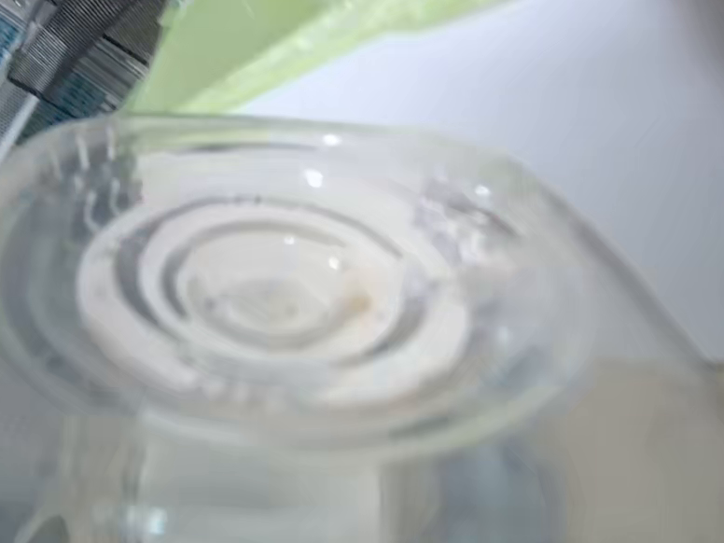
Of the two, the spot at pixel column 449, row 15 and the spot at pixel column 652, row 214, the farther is the spot at pixel column 652, row 214.
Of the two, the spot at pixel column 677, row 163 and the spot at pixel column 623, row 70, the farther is the spot at pixel column 677, row 163.
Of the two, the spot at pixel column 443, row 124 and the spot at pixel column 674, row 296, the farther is the spot at pixel column 674, row 296.
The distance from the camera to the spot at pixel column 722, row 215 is twenty-eight centimetres.
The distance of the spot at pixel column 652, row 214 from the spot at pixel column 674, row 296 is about eight centimetres.
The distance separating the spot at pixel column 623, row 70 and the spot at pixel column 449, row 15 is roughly six centimetres.
